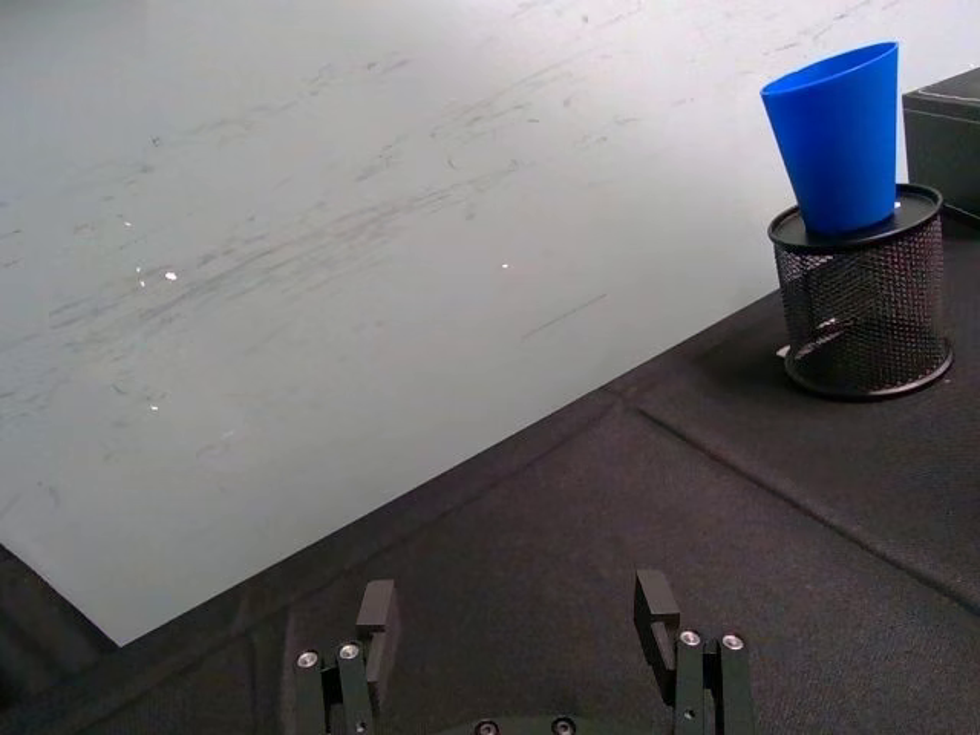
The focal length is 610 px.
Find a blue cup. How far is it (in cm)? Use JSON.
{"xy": [832, 111], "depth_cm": 29.3}
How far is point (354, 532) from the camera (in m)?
0.426
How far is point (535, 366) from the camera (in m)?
0.761
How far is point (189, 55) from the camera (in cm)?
55.1
